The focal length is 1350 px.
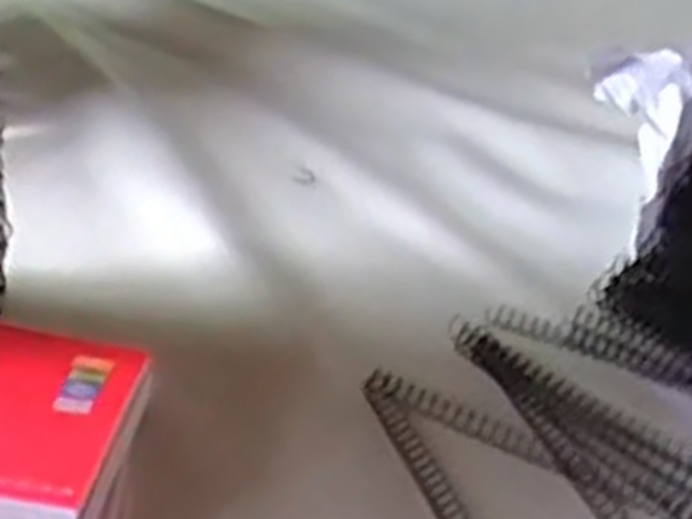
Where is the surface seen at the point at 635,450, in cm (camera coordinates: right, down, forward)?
(13.1, 8.6, 61.0)

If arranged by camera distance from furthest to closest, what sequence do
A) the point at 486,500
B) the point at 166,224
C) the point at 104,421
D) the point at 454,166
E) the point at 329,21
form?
the point at 329,21 > the point at 454,166 > the point at 166,224 > the point at 486,500 > the point at 104,421

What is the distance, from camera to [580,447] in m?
0.609

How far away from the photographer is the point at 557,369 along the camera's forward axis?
64.9 cm

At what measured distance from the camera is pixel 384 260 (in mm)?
730

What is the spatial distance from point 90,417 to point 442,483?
8.20 inches

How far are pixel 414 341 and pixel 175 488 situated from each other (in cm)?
15.3

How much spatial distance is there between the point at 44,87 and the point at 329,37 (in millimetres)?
217

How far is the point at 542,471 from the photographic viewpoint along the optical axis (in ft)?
1.943

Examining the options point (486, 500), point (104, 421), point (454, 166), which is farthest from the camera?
point (454, 166)

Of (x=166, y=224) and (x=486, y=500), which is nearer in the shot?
(x=486, y=500)

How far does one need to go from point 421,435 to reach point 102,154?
11.53 inches

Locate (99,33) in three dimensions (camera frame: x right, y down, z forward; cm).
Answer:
(-17.4, -15.9, 95.7)

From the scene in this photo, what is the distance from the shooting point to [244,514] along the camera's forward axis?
0.560m

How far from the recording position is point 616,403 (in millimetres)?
638

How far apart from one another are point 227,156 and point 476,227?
15.5cm

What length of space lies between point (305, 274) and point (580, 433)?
6.80 inches

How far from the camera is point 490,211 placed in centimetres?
79.7

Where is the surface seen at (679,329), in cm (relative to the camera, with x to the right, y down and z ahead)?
(16.8, 3.5, 68.2)

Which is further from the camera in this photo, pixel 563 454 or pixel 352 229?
pixel 352 229

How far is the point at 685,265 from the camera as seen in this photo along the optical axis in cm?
71.4

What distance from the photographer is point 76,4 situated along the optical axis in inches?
37.86

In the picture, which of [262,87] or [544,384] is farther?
[262,87]
